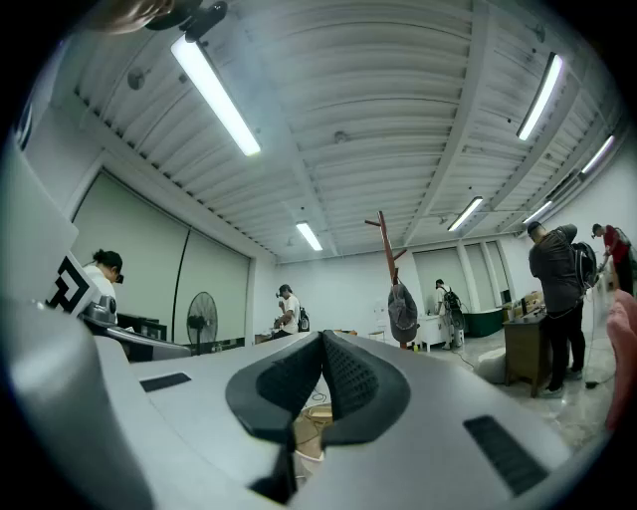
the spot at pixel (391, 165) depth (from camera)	2.38 m.
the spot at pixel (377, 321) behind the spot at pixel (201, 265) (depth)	1.53 m.
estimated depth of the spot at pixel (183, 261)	2.77 m.
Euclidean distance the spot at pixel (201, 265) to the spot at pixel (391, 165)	4.82 m.
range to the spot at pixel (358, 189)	2.98 m.
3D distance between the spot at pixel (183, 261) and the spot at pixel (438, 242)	8.09 m.
